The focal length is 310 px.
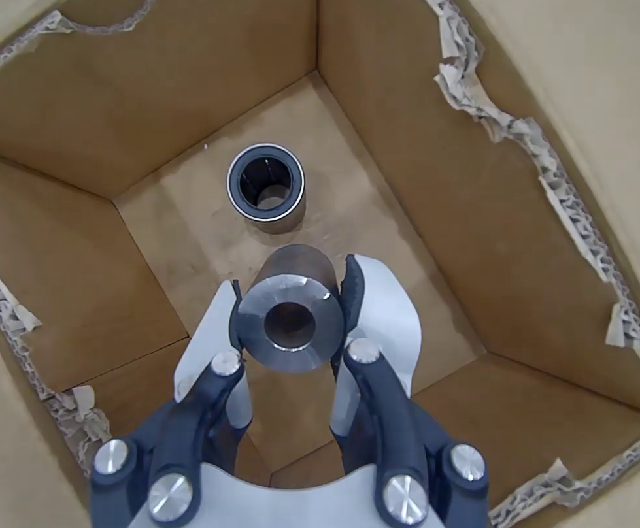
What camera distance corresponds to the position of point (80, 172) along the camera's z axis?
0.706ft

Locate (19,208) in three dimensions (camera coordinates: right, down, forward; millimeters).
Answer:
(-167, -31, 157)

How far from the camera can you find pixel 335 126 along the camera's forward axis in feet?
0.900

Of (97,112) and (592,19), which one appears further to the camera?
(97,112)

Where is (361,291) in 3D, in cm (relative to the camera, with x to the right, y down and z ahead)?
(1.1, 0.8, 9.2)

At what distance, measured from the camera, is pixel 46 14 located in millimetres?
122

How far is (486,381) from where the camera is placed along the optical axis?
22.5 centimetres

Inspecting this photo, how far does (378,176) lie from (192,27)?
168mm

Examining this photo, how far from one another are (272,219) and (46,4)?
144mm

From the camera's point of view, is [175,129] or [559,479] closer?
[559,479]

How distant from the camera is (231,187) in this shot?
203 millimetres

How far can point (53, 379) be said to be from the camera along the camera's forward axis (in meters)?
0.123

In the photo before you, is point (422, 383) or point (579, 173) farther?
point (422, 383)

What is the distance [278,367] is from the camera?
102mm

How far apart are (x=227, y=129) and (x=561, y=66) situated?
237 millimetres

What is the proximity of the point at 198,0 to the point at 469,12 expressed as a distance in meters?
0.131

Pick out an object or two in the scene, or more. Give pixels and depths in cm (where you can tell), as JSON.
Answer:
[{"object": "black-rimmed metal sleeve", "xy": [265, 187]}, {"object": "open brown cardboard box", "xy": [450, 148], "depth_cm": 17.0}]

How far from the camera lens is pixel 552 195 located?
0.124m
